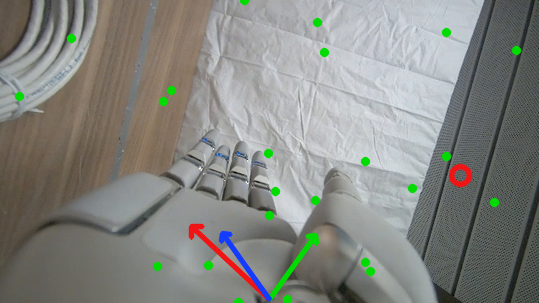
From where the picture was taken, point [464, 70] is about 1301 mm away.
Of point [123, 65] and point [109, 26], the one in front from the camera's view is point [109, 26].
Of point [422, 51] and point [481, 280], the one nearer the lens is point [422, 51].
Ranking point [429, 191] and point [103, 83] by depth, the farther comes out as point [429, 191].
